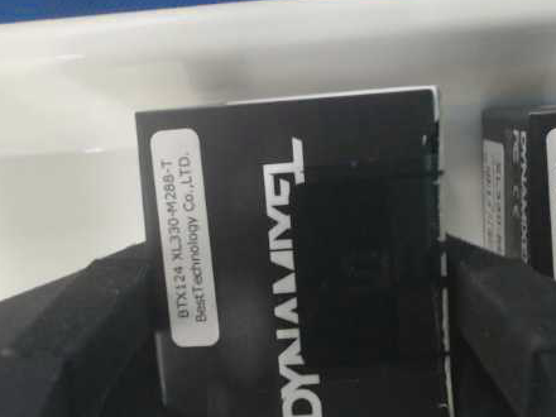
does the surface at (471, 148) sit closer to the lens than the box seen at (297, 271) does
no

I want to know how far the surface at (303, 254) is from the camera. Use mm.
130 millimeters

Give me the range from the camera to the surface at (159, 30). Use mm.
160 millimeters

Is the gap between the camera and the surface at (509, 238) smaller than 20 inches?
yes

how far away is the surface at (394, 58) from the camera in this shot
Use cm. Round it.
17 centimeters

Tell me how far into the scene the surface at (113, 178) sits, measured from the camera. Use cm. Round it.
20 centimeters

